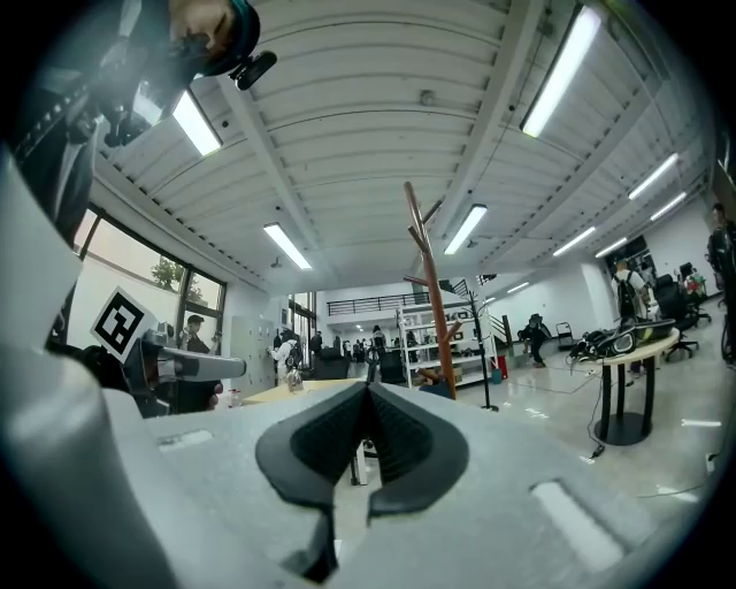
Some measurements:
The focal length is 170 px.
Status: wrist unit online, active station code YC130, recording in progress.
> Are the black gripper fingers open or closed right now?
Closed, with the tips together
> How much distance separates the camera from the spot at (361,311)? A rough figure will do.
approx. 516 cm
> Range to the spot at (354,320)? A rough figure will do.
approx. 502 cm
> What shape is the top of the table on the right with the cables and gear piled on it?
The tabletop looks rounded.
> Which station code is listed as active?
YC130
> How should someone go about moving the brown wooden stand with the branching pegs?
Hold it by the main post and keep it upright
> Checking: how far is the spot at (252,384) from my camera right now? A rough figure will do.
approx. 261 cm
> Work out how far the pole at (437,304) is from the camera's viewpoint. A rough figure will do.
approx. 47 cm
